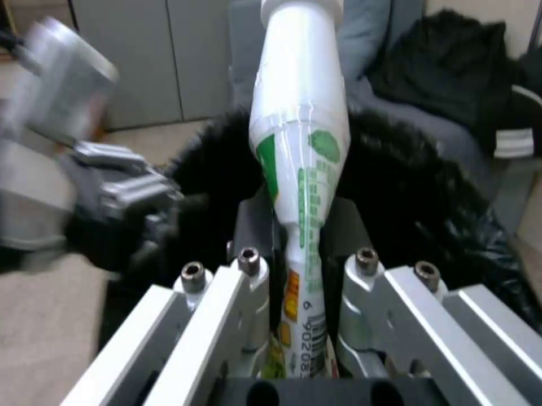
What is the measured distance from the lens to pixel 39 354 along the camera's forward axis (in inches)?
24.40

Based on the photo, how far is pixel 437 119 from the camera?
25.59 inches

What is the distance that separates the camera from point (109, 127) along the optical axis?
1.865m

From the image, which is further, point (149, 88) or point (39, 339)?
point (149, 88)

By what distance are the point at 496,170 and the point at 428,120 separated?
175 millimetres

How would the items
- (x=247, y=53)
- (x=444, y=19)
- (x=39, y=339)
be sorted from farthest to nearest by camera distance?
1. (x=247, y=53)
2. (x=444, y=19)
3. (x=39, y=339)

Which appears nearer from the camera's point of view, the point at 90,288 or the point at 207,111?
the point at 90,288

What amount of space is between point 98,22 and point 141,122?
0.491m

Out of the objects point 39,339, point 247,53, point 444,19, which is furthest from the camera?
point 247,53

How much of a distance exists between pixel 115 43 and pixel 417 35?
167.0cm

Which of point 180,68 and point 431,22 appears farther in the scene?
point 180,68

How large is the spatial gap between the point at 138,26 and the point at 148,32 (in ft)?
0.198

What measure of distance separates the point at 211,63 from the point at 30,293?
54.91 inches

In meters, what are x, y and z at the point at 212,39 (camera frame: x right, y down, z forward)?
(-0.368, -0.800, 1.754)

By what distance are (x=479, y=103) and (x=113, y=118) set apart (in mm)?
1980

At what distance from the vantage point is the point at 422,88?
0.749 meters

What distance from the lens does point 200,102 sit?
6.235ft

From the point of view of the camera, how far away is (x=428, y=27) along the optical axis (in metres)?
0.894

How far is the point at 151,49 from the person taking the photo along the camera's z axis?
5.677ft

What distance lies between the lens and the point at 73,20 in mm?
1623

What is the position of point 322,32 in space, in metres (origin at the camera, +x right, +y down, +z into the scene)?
(0.024, -0.060, 0.126)

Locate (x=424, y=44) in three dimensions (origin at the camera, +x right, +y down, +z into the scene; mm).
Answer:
(489, -382, 855)

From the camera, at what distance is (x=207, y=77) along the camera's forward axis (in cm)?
183.9
